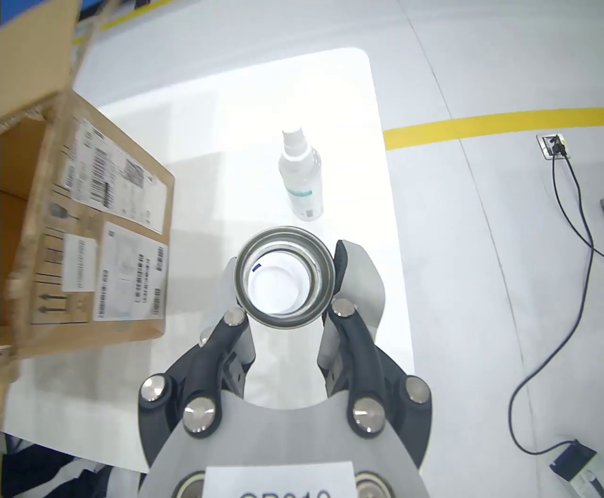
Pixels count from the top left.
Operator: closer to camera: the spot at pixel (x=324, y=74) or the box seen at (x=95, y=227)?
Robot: The box seen at (x=95, y=227), by the look of it.
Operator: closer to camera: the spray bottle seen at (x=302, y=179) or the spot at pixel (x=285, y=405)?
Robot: The spray bottle seen at (x=302, y=179), by the look of it.
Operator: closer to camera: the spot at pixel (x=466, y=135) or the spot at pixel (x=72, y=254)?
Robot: The spot at pixel (x=72, y=254), by the look of it.
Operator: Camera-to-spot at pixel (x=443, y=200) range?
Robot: That's 846 millimetres.
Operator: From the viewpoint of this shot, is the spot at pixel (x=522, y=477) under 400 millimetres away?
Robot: nope
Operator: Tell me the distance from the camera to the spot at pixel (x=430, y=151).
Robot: The spot at pixel (x=430, y=151) sits about 901 millimetres away.
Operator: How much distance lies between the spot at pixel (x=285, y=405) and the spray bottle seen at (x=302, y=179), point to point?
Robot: Estimated: 241 millimetres.
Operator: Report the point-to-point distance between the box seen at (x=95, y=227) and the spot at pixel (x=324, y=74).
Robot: Just about 358 millimetres.
